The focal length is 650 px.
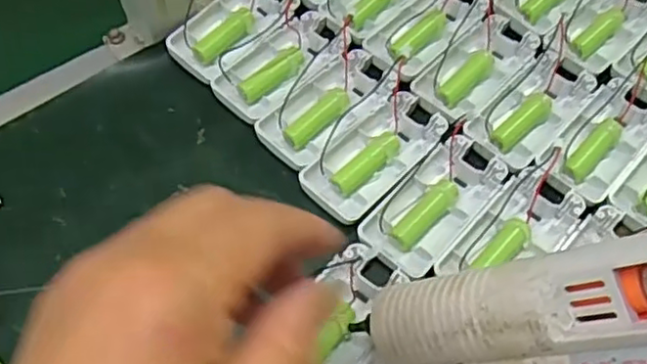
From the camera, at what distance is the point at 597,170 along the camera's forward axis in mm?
385

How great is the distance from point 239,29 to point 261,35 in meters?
0.015

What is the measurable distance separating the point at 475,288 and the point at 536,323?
30 mm

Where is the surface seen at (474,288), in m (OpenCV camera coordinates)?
(0.062, 0.044, 0.268)

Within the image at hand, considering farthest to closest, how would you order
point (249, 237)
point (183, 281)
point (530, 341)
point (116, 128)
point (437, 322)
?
point (116, 128)
point (437, 322)
point (530, 341)
point (249, 237)
point (183, 281)

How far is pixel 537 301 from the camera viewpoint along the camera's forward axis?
0.246 m

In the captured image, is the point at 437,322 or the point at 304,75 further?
the point at 304,75

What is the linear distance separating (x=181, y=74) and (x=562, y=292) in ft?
0.920

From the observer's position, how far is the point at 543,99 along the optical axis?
0.402 m

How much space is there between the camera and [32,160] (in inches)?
15.55

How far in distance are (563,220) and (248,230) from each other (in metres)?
0.241

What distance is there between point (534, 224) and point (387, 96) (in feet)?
0.388

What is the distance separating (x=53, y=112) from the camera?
0.412m

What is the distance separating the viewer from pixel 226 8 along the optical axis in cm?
44.5

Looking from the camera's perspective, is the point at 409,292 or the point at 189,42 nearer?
the point at 409,292

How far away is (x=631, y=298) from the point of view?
23.1 cm

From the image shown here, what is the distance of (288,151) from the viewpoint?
39.4 cm

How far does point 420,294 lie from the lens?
0.286 m

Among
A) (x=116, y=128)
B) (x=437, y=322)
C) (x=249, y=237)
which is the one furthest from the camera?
(x=116, y=128)

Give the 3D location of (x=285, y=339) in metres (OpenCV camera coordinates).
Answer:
(-0.011, 0.047, 0.194)

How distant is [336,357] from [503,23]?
0.250 metres

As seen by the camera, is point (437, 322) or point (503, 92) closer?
point (437, 322)

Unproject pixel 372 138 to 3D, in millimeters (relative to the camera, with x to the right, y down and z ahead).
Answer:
(30, -26, 396)
